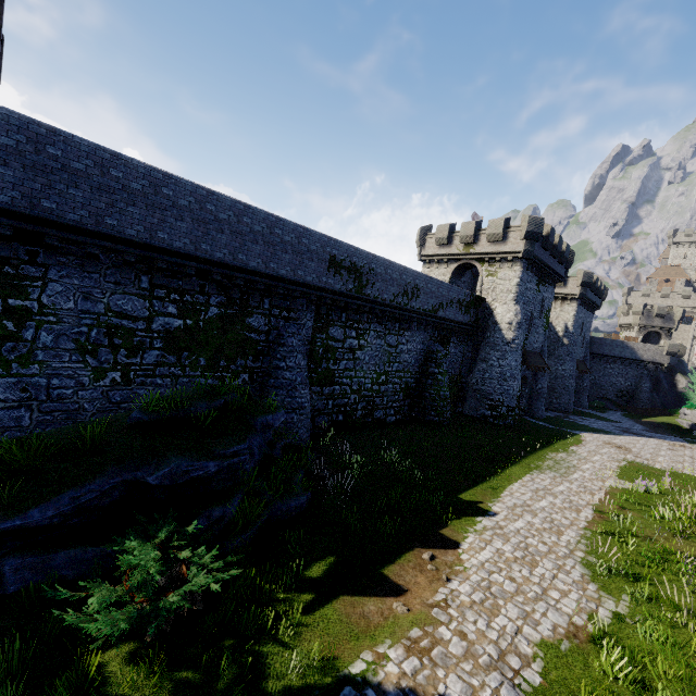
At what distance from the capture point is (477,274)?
3953 centimetres

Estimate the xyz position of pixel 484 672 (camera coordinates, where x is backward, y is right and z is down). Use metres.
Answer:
(-6.34, 2.49, 5.91)

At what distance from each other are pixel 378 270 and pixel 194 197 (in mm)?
10619

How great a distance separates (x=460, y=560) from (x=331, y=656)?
5039 mm

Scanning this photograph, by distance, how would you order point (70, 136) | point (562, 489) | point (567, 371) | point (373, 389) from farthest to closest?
point (567, 371) → point (373, 389) → point (562, 489) → point (70, 136)

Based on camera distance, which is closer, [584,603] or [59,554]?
[59,554]

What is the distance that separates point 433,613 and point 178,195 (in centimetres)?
1440

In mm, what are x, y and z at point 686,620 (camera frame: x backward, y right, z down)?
(-8211, 7993, 6428)

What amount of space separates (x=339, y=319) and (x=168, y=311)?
888 centimetres

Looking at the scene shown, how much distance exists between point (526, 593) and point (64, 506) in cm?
1062

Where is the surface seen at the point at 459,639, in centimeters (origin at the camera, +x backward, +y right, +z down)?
(-694, 222, 582)

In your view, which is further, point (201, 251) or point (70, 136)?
point (201, 251)

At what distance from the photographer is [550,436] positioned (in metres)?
26.5

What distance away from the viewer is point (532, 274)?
30281 millimetres

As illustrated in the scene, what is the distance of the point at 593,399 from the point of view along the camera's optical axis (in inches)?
2169

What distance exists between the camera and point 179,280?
520 inches

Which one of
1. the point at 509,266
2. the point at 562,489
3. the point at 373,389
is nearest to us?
the point at 562,489

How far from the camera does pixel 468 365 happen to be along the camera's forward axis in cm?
3122

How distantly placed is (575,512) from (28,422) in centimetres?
1942

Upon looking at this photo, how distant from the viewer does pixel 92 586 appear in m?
5.73

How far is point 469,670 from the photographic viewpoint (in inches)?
249

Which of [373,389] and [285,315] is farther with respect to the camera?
[373,389]

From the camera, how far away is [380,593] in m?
8.16
